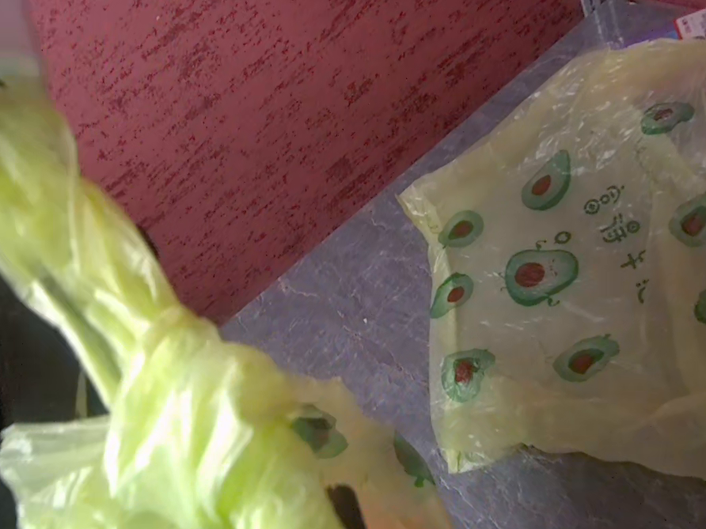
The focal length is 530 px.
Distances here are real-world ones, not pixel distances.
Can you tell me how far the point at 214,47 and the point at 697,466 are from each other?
55.6cm

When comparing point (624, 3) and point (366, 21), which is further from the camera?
point (624, 3)

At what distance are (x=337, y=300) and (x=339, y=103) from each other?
23.8 cm

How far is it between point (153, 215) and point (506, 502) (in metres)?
0.490

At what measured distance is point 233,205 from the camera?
27.41 inches

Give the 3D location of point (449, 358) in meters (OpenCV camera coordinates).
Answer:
(0.087, 0.079, 0.510)

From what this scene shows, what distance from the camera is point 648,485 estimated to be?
39.5cm

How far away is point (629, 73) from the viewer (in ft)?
1.730

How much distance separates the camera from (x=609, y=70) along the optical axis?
0.544 m

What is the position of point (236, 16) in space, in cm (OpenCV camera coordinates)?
(-13.3, -26.2, 57.5)

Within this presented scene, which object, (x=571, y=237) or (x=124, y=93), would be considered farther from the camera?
(x=124, y=93)

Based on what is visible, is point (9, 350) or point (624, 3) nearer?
point (9, 350)

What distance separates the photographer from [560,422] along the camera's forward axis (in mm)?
404

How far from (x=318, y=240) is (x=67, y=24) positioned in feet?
1.349

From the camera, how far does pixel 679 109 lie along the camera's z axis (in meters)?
0.490

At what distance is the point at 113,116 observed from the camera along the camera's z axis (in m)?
0.577

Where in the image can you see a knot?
(185,391)

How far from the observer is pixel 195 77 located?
591 mm
